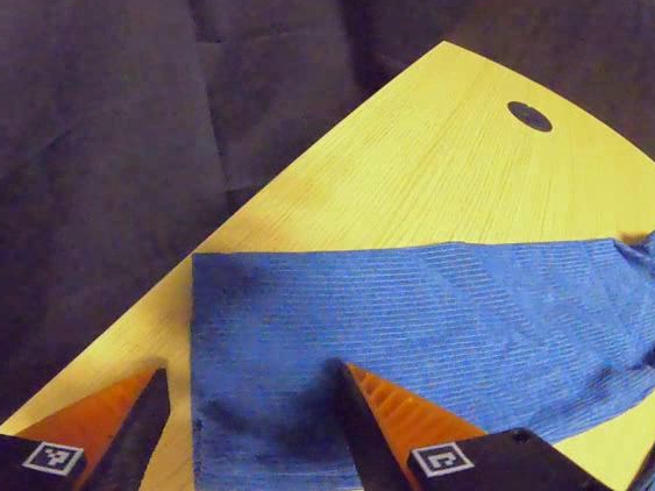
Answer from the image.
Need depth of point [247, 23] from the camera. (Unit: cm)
43.2 cm

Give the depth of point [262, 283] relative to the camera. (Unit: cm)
17.8 cm

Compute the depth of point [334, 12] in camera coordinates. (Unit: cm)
45.0 cm

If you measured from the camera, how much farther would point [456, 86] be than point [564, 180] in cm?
6.3 cm

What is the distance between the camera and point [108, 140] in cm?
40.4 cm

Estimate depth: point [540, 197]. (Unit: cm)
25.1 cm

